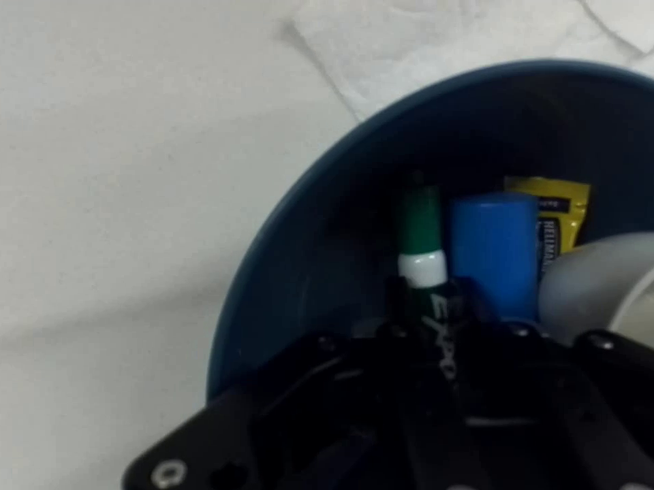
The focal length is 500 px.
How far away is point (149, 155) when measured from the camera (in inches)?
6.49

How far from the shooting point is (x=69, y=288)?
171 millimetres

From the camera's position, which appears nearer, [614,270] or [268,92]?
[614,270]

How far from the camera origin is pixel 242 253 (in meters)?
0.18

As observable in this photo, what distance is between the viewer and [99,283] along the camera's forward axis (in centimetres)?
17.2

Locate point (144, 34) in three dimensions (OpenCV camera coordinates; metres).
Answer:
(-0.056, -0.065, 0.156)

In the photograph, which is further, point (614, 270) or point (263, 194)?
point (263, 194)

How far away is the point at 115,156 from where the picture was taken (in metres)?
0.16

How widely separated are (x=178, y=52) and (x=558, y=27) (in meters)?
0.13

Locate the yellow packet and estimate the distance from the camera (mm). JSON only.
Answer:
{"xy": [554, 222], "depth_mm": 165}

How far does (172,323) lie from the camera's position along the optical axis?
0.590 feet

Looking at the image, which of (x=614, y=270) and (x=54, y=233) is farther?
(x=54, y=233)

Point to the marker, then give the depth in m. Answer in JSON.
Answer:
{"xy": [424, 269], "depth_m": 0.150}

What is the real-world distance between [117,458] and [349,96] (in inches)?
6.20

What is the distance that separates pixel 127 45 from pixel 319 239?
3.32 inches

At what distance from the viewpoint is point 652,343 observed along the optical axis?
0.15 metres

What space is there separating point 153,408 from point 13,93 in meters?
0.12

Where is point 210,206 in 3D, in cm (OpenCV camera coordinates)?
(-4.0, -1.3, 17.2)

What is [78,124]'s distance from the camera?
159 mm
